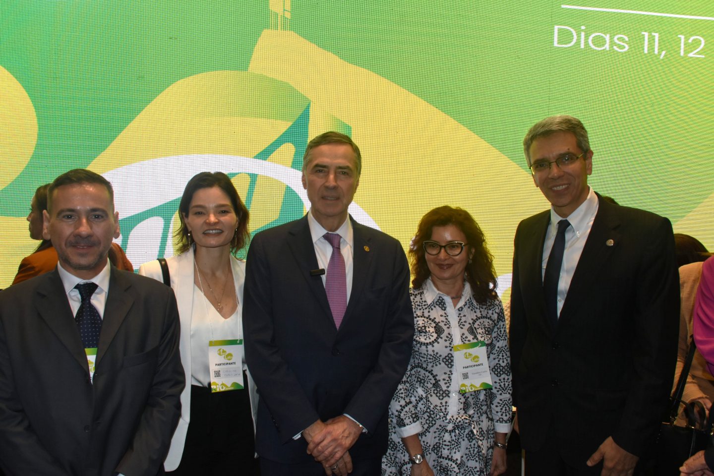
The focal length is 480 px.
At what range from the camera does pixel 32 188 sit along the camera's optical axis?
340 centimetres

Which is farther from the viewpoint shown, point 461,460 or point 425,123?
point 425,123

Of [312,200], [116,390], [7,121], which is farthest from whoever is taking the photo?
[7,121]

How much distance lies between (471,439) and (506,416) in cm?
24

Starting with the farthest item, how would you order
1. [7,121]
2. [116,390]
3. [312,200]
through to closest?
[7,121] → [312,200] → [116,390]

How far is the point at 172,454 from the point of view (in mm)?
1942

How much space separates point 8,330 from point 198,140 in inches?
83.5

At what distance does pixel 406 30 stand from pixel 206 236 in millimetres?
2352

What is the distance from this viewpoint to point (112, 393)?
1.65 m

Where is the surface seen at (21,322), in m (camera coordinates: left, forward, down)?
(1.15, 1.63, 0.29)

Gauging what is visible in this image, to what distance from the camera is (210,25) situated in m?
3.49

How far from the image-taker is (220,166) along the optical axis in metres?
3.46

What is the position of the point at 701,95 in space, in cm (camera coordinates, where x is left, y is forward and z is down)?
(-271, 374, -112)

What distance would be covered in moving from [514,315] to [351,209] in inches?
64.4

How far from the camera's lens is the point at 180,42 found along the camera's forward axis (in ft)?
11.4

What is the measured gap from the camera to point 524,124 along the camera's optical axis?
143 inches

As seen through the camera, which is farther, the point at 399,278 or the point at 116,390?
the point at 399,278

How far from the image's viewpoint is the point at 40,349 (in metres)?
1.60

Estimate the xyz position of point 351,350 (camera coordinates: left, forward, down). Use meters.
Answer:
(0.02, 1.89, 0.45)

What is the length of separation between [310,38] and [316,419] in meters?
2.79

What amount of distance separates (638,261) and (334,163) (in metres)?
1.26

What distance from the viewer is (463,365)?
82.7 inches

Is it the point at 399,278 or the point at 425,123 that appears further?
the point at 425,123
